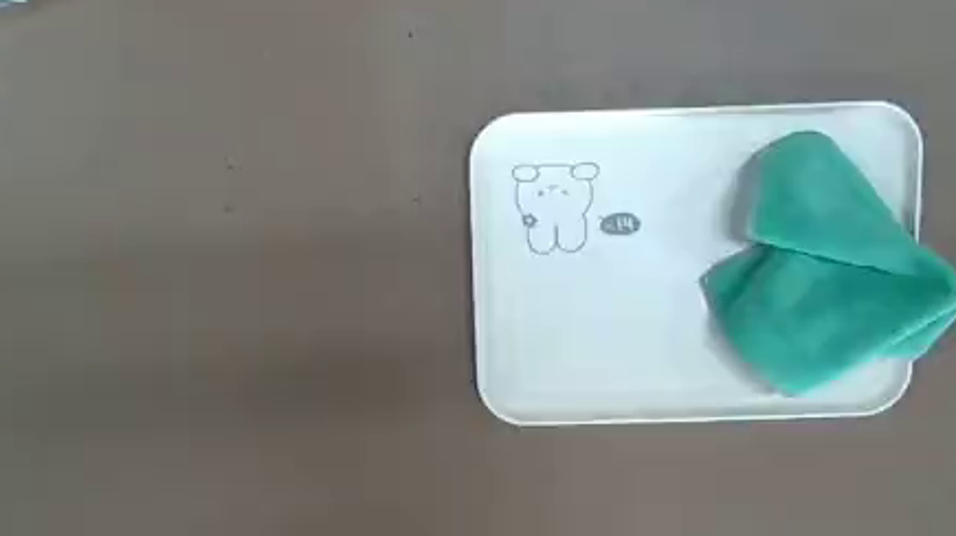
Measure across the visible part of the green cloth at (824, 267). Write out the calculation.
Real size ≈ 13.7 cm
Opposite edges: (736, 352), (889, 207)
Apparent size = √((889 − 736)² + (352 − 207)²) = 211 px
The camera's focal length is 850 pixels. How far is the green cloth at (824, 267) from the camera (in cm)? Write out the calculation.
Distance = focal length × real size ÷ apparent size = 850 × 13.7 ÷ 211 = 55.2 cm
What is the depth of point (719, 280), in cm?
59.0
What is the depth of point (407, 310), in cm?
60.5
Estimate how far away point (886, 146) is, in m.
0.575
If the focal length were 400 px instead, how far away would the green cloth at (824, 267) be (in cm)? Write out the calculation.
Distance = focal length × real size ÷ apparent size = 400 × 13.7 ÷ 211 = 26.0 cm
